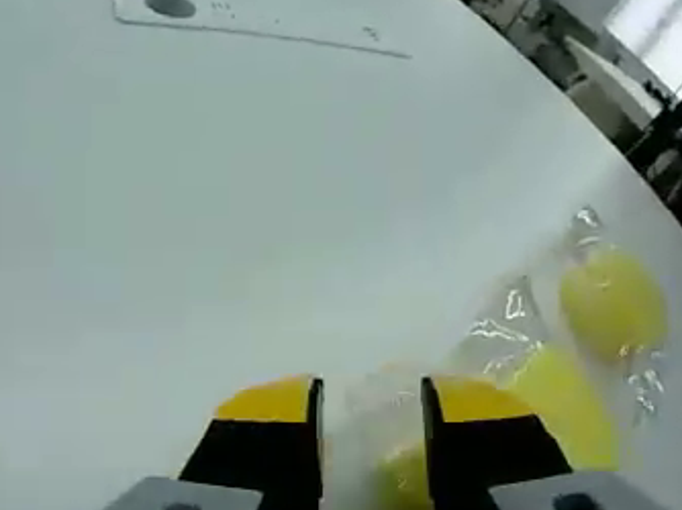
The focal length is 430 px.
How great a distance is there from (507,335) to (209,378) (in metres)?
0.160

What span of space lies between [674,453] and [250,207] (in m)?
0.334

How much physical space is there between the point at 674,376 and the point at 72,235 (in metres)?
0.428

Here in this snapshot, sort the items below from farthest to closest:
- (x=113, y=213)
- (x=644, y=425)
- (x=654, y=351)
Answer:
(x=654, y=351) → (x=644, y=425) → (x=113, y=213)

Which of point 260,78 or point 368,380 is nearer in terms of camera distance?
point 368,380

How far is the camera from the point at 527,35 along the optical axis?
13.589ft

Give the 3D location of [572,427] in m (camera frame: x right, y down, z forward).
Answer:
(0.089, 0.073, 0.146)

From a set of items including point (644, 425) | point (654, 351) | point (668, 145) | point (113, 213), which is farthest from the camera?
point (668, 145)

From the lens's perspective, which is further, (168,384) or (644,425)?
(644,425)

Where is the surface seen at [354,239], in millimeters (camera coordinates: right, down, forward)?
(7, -8, 219)

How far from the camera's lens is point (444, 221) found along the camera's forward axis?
26.3 centimetres

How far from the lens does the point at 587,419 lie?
153 mm

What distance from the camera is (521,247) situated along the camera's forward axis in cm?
28.7

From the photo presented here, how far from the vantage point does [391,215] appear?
0.244m

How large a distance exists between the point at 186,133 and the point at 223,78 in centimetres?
6.5

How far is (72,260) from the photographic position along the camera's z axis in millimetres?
142

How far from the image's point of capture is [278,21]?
1.077ft

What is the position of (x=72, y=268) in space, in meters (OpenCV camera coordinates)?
(-0.101, 0.009, 0.140)

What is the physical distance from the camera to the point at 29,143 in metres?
0.155

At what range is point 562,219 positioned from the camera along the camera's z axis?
348mm

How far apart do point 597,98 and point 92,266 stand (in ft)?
8.176

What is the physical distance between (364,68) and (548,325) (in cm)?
25.5

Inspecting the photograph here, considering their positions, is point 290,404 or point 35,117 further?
point 35,117
